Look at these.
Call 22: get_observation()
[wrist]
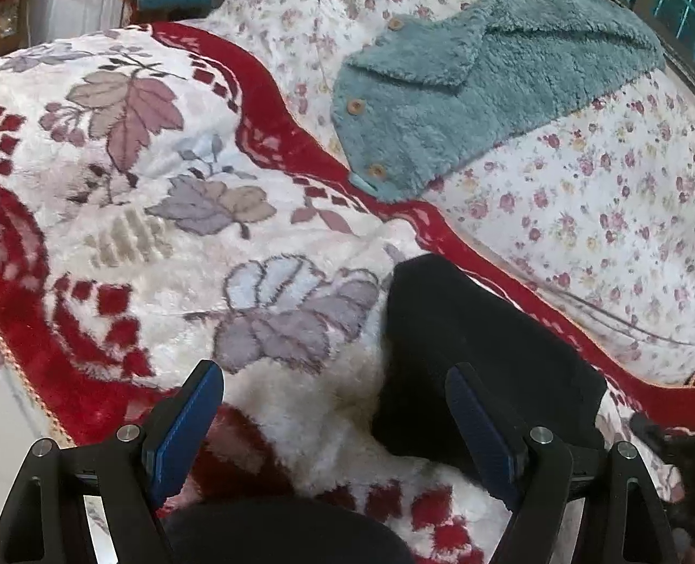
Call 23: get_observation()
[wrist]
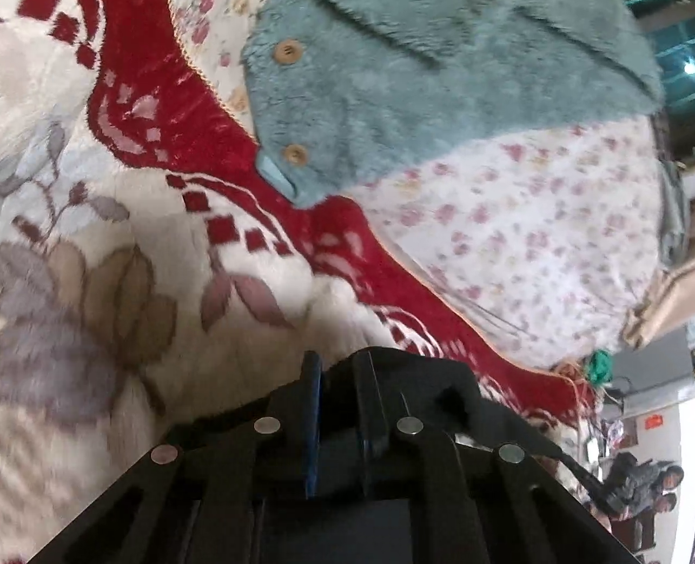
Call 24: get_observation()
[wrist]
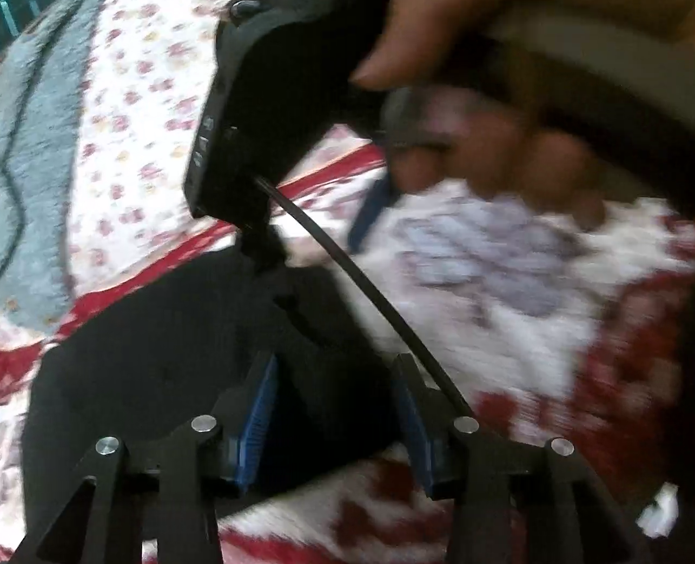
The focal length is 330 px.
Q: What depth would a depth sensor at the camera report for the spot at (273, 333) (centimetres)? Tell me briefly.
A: Approximately 17.1 cm.
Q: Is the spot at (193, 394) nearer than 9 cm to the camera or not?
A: Nope
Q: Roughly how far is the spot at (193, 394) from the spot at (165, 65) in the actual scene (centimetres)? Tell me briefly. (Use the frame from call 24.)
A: Roughly 53.5 cm.
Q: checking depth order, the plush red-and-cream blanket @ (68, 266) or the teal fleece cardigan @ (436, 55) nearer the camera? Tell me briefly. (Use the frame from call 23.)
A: The plush red-and-cream blanket, I think.
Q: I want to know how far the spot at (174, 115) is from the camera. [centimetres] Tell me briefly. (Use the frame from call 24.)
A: 42.8 cm from the camera.
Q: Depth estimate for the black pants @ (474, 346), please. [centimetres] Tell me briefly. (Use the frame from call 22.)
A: The black pants @ (474, 346) sits about 18.3 cm away.
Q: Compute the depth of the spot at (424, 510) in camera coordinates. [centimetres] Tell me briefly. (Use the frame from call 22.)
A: That's 16.5 cm.
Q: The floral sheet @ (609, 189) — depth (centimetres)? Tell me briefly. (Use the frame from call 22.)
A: The floral sheet @ (609, 189) sits about 43.1 cm away.
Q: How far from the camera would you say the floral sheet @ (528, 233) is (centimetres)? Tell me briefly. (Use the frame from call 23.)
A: 49.0 cm, roughly.
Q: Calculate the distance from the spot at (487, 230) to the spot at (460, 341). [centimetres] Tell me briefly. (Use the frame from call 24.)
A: Estimated: 9.6 cm.
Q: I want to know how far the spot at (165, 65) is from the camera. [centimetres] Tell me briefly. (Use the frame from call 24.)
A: It's about 40.4 cm away.
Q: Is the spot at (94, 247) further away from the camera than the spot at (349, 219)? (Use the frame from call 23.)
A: Nope
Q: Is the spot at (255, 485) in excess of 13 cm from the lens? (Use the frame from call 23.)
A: Nope
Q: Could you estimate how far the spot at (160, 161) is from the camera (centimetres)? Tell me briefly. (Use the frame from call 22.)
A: Looks like 32.1 cm.
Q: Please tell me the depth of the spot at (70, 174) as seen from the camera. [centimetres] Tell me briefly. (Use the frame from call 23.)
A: I'd estimate 16.5 cm.
